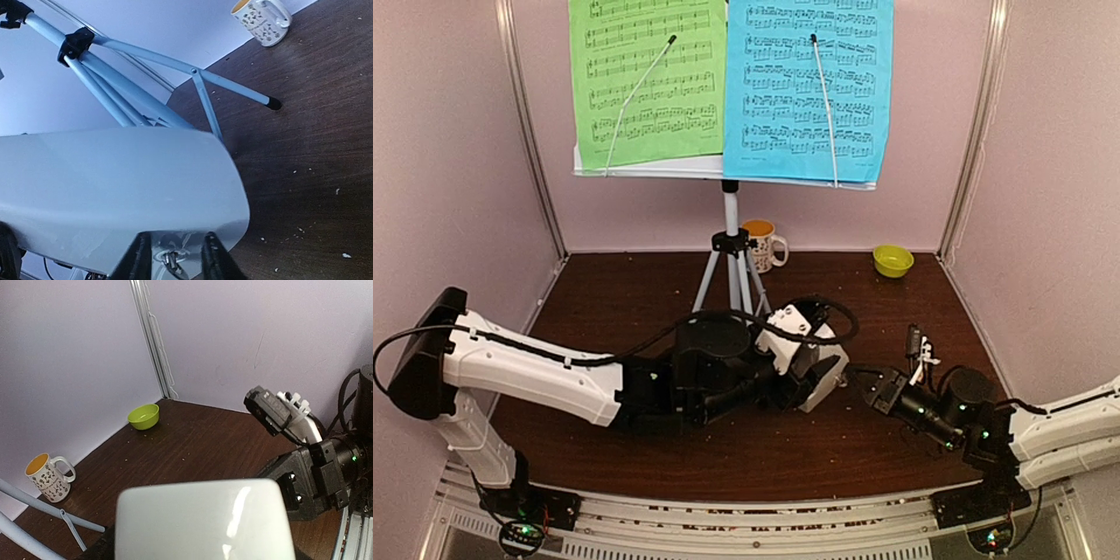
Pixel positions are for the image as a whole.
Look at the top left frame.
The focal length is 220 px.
how far sideways is the small metal fitting near (170, 263) from the tool tip
In centimeters, please.
0.3 centimetres to the left
